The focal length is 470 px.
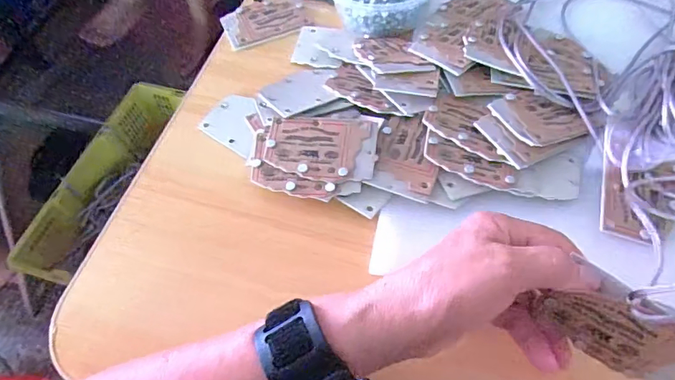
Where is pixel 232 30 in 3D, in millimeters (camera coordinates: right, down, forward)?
(-105, -160, 471)

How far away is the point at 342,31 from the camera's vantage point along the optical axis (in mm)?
451

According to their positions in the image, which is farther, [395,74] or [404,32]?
[404,32]

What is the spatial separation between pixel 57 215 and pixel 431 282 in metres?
0.919

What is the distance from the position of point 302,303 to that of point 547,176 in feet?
0.693

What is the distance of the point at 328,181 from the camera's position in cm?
34.8

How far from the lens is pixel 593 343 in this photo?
0.270 metres

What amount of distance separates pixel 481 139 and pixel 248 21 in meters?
0.267

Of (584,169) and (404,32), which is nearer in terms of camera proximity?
(584,169)

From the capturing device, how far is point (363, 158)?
1.163 ft

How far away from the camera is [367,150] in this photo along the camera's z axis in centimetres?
35.8

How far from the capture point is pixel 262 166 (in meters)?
0.362

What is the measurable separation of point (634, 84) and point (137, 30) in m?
1.307

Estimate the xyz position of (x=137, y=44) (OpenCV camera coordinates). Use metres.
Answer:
(-0.581, -0.422, 1.367)

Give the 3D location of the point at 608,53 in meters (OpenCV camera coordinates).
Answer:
(0.242, -0.122, 0.418)

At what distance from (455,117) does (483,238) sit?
144 mm

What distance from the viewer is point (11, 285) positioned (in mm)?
1003

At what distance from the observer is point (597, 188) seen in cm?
34.2

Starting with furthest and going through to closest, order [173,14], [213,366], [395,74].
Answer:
[173,14] > [395,74] > [213,366]

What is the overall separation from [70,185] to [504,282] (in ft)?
3.097

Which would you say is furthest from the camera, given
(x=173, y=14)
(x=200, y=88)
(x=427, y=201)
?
(x=173, y=14)

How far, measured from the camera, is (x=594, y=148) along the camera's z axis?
0.359 m

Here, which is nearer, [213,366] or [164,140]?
[213,366]
